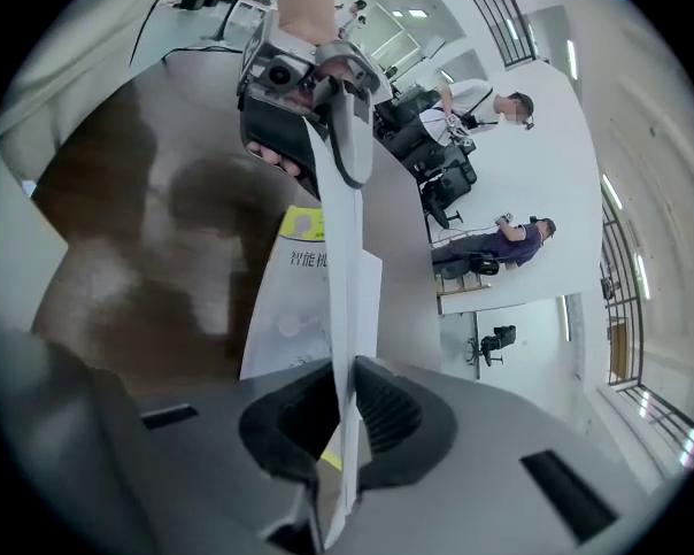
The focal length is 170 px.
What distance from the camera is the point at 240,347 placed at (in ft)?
0.495

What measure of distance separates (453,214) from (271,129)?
270.3 cm

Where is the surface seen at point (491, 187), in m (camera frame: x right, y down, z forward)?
(1.960, -1.215, 1.776)

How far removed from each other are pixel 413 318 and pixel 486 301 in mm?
2204

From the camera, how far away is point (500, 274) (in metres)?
1.730

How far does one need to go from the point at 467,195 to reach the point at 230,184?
2.812m

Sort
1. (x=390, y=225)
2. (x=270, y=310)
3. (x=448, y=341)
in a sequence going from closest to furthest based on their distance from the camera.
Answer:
(x=270, y=310)
(x=390, y=225)
(x=448, y=341)

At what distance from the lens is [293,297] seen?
18.8cm

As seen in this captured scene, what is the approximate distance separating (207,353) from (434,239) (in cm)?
269.2

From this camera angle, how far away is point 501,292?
67.42 inches

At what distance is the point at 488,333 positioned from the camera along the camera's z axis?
351.4 centimetres

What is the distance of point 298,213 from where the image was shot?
0.693 feet

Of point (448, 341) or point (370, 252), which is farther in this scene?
point (448, 341)

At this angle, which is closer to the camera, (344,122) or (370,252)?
(344,122)

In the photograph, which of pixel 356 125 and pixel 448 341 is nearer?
pixel 356 125

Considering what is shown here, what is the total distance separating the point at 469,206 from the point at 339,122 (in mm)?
2698

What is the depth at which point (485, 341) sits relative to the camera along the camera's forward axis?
3.256 meters

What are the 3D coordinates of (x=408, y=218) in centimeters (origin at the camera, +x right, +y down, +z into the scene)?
(17.8, -17.0, 47.0)

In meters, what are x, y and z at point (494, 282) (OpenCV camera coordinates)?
(1.849, 0.068, 1.778)

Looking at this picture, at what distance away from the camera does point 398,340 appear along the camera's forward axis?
32.0cm

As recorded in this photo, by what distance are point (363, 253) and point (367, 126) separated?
0.199m

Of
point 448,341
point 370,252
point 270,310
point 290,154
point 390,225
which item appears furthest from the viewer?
point 448,341

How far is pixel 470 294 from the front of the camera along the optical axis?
1.999 meters
